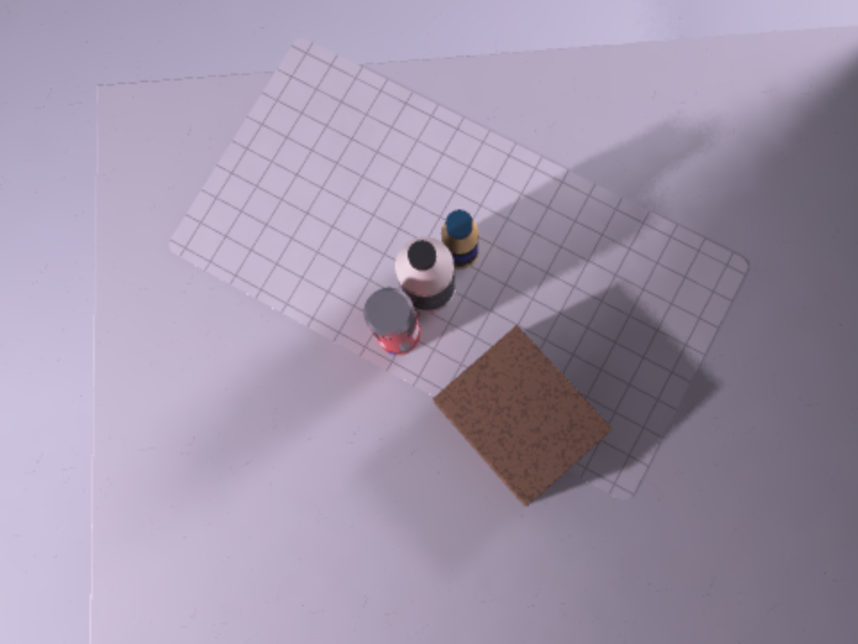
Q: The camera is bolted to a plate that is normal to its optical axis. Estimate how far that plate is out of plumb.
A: 78°
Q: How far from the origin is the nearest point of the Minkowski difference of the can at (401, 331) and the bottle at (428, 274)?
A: 9 millimetres
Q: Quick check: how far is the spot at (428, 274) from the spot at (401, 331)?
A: 69 millimetres
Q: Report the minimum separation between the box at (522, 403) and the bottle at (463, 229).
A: 98 millimetres
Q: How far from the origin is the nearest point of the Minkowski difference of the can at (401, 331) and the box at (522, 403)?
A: 65 millimetres
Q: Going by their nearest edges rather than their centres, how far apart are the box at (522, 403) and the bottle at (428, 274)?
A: 79 millimetres
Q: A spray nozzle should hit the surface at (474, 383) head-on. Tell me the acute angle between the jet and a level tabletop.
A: 90°
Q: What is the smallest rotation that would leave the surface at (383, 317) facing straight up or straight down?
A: 0°
